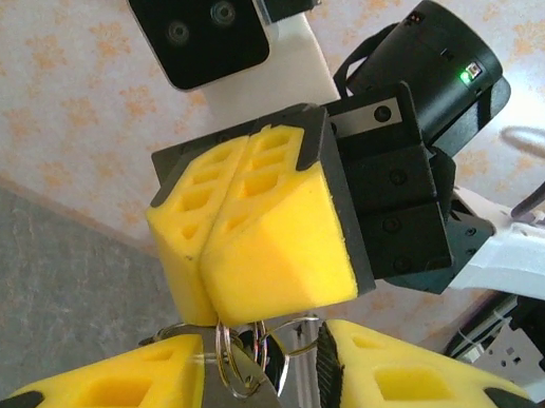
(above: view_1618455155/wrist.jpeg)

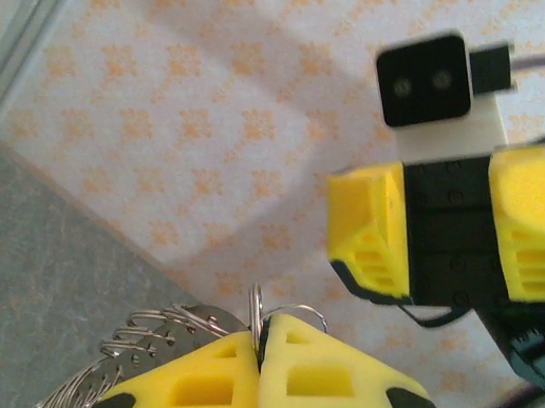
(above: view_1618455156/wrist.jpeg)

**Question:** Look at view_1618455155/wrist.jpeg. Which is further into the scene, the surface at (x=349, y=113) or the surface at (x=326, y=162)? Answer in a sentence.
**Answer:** Between the surface at (x=349, y=113) and the surface at (x=326, y=162), the one lying at greater depth is the surface at (x=349, y=113).

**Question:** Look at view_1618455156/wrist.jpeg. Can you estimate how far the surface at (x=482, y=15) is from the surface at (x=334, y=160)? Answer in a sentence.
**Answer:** Taking depth into account, the surface at (x=334, y=160) and the surface at (x=482, y=15) are 270 mm apart.

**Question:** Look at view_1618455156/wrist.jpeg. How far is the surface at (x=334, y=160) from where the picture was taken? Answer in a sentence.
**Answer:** The photo places the surface at (x=334, y=160) at a depth of 628 mm.

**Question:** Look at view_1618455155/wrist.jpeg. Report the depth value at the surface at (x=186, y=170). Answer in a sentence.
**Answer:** Looking through the camera, the surface at (x=186, y=170) is about 129 mm away.

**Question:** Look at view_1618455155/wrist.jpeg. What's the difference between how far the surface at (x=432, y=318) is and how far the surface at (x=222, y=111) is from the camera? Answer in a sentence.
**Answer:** Along the optical axis, the surface at (x=432, y=318) is offset behind the surface at (x=222, y=111) by 686 mm.

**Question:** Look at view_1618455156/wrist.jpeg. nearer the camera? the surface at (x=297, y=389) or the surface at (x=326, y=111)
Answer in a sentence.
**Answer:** Out of the surface at (x=297, y=389) and the surface at (x=326, y=111), closest to the camera is the surface at (x=297, y=389).

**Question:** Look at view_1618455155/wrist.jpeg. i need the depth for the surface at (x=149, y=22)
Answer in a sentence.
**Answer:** The camera is separated from the surface at (x=149, y=22) by 140 mm.

